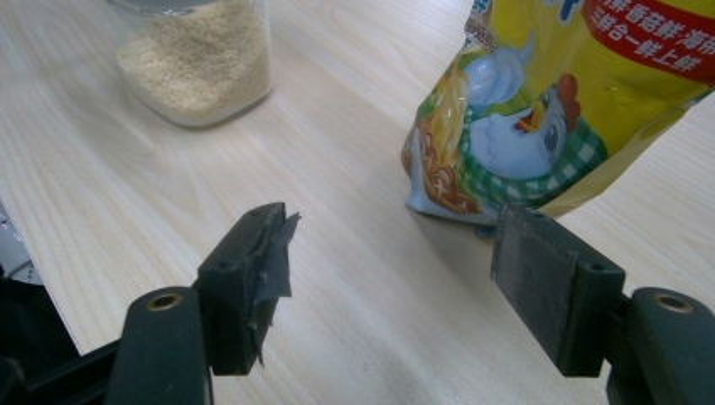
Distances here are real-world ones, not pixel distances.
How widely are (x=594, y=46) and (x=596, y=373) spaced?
79mm

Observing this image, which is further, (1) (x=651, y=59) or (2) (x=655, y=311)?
(1) (x=651, y=59)

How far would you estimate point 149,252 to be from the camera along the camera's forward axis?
0.160 meters

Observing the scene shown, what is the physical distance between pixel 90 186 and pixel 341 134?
133 millimetres

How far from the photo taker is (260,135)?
21.2 centimetres

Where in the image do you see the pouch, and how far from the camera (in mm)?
[547,110], 122 mm

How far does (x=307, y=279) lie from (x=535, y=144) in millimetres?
106

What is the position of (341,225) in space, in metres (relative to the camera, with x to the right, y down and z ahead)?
(-0.008, 0.011, 0.182)

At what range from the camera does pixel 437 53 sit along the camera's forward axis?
0.295m

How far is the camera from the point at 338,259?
0.170m

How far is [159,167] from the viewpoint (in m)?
0.189

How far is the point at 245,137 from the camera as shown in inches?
8.25

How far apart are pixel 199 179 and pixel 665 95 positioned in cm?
18.5

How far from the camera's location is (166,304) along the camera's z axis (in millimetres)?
65

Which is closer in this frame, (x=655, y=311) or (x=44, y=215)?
(x=655, y=311)

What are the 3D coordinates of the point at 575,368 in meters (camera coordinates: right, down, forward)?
(0.043, 0.033, 0.072)

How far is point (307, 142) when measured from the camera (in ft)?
0.700

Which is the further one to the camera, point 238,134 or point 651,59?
point 238,134
